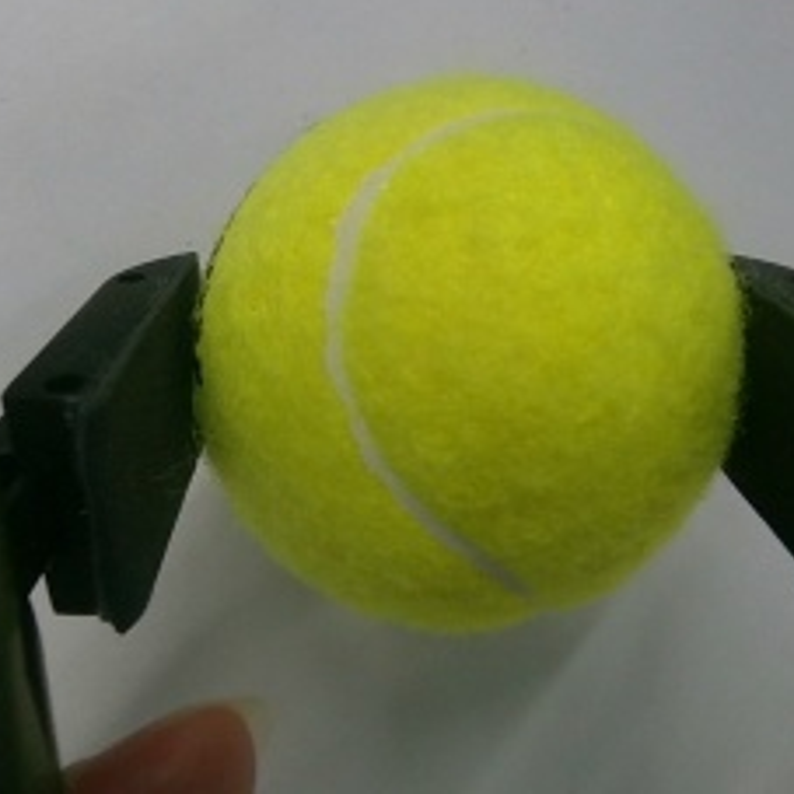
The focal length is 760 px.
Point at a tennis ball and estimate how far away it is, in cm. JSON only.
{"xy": [463, 400], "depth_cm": 7.9}
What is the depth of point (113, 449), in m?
0.08
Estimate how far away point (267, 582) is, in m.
0.13
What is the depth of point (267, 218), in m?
0.09
